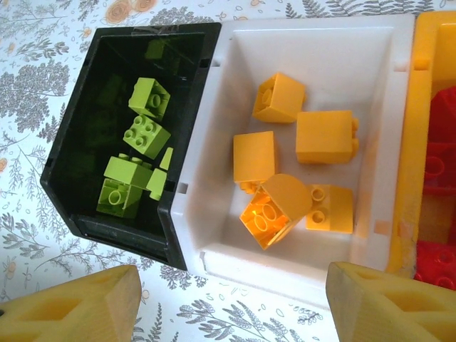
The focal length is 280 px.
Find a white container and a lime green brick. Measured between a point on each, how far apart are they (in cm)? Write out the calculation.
White container: at (350, 60), depth: about 19.0 cm
Lime green brick: at (146, 135), depth: about 26.5 cm
Gap in the image plane: about 16.8 cm
Depth gap = 26.5 - 19.0 = 7.5 cm
Straight-line distance = sqrt(gap in the image plane^2 + depth gap^2) = sqrt(16.8^2 + 7.5^2) = 18.4 cm
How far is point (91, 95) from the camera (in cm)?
23.6
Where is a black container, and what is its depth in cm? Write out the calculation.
Pixel: (98, 115)
Opposite edges: (110, 244), (141, 27)
Span in the image = sqrt((141 - 110)^2 + (244 - 27)^2) = 219 px
Actual span: about 18.1 cm
Distance from the camera = focal length * actual span / span in the image = 280 * 18.1 / 219 = 23.1 cm
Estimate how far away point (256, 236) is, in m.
0.209
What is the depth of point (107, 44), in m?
0.241
